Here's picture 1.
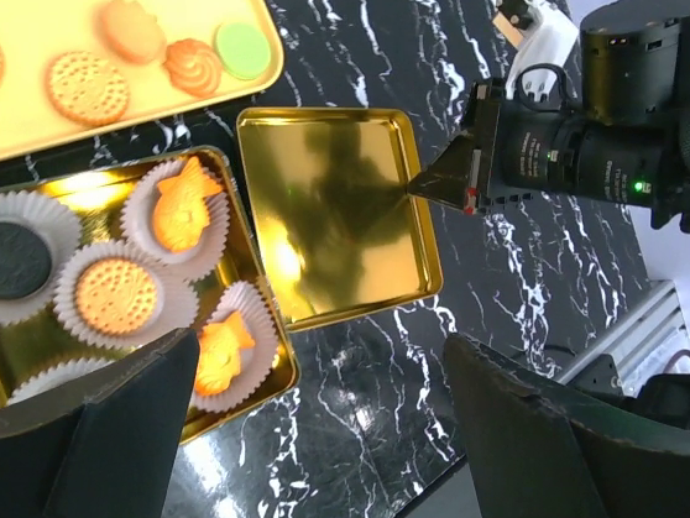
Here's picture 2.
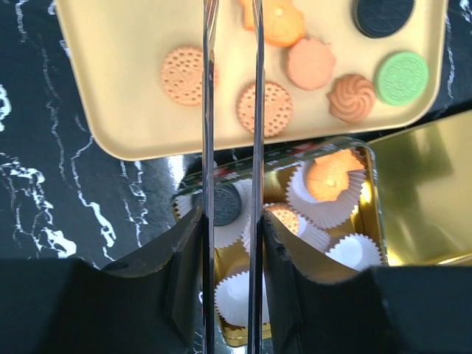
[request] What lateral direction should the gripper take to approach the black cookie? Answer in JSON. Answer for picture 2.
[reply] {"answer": "right"}
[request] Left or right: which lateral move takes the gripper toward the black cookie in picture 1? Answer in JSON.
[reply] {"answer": "left"}
